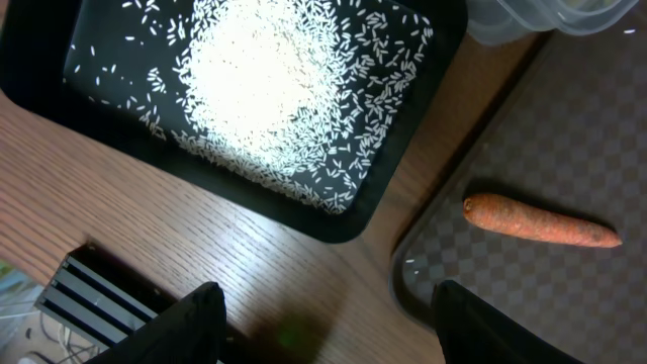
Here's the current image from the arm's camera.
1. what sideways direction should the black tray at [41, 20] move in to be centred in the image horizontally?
right
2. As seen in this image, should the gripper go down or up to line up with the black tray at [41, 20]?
up
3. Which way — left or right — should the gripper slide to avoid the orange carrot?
left
